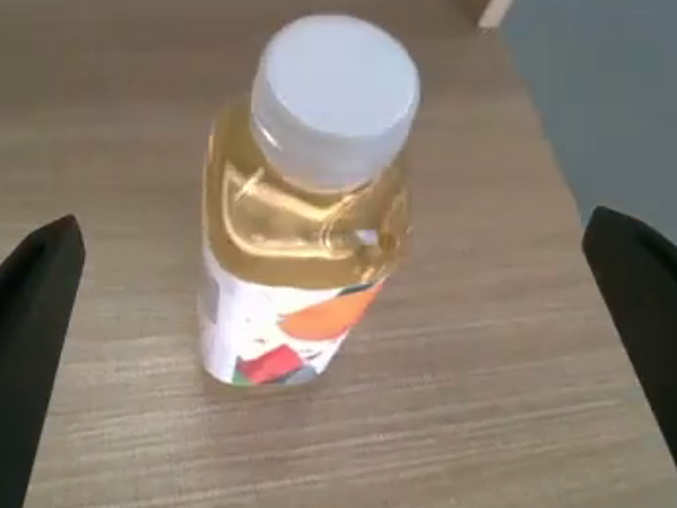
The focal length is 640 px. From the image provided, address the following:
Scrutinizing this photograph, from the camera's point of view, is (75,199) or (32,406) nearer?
(32,406)

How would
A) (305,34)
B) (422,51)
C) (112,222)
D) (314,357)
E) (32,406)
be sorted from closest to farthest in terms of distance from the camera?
(32,406) → (305,34) → (314,357) → (112,222) → (422,51)

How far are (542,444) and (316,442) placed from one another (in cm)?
10.8

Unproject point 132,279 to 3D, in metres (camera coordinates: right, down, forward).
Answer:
(-0.098, 0.012, 0.299)

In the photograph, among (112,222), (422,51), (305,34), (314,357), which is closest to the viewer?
(305,34)

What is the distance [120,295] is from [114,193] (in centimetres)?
5.6

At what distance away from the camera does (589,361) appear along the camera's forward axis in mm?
336

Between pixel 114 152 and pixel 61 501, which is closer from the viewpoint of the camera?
pixel 61 501

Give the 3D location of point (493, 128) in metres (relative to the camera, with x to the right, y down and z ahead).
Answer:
(0.091, -0.075, 0.395)

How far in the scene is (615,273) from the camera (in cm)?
11.2

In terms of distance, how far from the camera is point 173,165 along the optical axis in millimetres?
332

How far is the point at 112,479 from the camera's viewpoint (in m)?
0.258

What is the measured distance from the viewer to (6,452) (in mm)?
80

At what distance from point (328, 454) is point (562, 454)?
0.112 meters

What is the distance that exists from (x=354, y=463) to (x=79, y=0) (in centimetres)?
29.9

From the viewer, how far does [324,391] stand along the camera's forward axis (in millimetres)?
297

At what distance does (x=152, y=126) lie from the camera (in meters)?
0.340

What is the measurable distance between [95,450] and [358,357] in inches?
4.92

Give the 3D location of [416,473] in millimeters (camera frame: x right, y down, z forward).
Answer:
(34, 98, 289)

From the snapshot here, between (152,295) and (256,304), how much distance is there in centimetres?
12.4

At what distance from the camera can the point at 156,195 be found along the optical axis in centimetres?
32.2

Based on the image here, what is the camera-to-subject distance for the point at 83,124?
330mm

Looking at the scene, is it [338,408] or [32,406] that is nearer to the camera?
[32,406]
